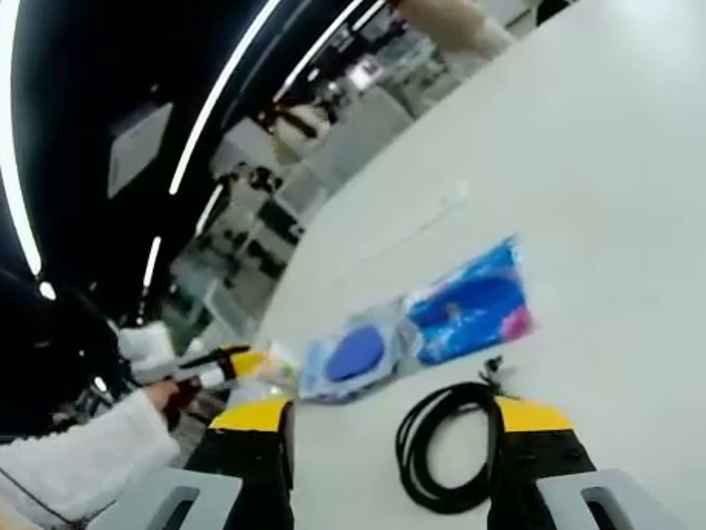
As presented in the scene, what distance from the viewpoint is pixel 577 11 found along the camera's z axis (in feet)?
1.551

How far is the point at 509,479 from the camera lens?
5.6 centimetres

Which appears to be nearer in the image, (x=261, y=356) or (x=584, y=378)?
(x=584, y=378)

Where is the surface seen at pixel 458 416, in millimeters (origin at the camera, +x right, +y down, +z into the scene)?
(84, 126, 237)

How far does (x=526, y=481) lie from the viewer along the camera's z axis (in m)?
0.053

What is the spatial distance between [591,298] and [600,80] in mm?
346

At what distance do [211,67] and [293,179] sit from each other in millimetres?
2342

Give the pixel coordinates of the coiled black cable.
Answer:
(446, 447)

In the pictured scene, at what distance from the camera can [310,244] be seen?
3.469ft

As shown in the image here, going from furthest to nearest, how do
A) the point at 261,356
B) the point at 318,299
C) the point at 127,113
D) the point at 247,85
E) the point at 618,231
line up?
the point at 247,85, the point at 127,113, the point at 318,299, the point at 261,356, the point at 618,231

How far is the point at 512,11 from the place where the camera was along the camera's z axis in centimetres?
215.2

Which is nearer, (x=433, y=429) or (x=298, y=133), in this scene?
(x=433, y=429)

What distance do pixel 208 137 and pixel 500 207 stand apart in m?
5.126

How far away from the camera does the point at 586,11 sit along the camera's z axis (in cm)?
43.7

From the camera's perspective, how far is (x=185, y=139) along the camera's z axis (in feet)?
13.395

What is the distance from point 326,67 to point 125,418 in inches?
143.49

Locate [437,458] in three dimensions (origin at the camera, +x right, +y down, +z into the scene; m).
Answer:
(0.065, 0.159, 0.226)

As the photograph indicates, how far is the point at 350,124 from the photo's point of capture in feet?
3.790
